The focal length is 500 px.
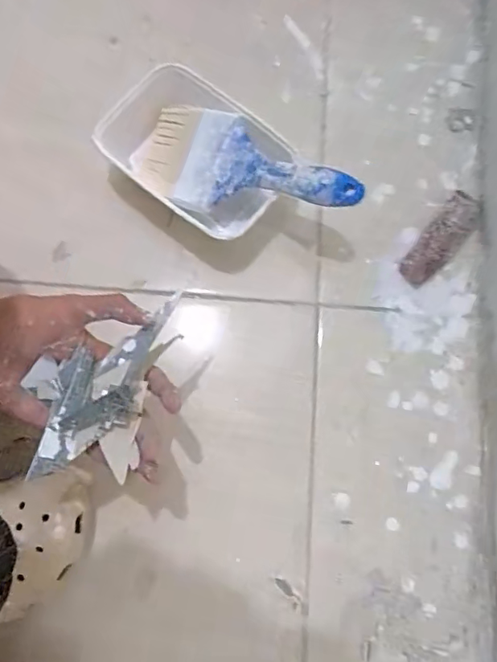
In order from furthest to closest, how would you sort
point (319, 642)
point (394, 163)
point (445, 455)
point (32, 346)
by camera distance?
point (394, 163), point (445, 455), point (319, 642), point (32, 346)

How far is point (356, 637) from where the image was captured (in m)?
0.425

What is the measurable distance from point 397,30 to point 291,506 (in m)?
0.526

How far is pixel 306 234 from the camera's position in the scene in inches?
20.05

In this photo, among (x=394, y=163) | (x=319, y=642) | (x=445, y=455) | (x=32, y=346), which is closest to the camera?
(x=32, y=346)

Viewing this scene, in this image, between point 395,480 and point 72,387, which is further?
point 395,480

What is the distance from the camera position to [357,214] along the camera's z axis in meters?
0.515

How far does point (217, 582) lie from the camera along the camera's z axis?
42.8 cm

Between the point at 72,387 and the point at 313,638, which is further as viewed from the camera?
the point at 313,638

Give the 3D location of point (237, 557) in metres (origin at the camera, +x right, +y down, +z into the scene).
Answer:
(-0.009, 0.196, 0.435)

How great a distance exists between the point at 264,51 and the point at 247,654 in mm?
594

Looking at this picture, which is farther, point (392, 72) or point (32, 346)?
point (392, 72)

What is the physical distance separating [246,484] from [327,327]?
0.167m

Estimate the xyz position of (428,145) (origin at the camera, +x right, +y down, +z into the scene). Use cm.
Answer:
(19.3, -19.9, 54.0)

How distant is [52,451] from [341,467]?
9.88 inches

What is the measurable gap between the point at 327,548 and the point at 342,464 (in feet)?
0.240

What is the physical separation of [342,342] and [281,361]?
62 millimetres

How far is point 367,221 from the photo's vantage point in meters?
0.514

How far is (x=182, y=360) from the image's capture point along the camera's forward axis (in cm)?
48.0

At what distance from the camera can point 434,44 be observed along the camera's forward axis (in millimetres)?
564

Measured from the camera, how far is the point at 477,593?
0.440 m

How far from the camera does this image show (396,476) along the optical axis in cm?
46.3

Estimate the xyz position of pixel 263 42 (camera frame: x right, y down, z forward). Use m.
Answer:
(0.016, -0.319, 0.556)
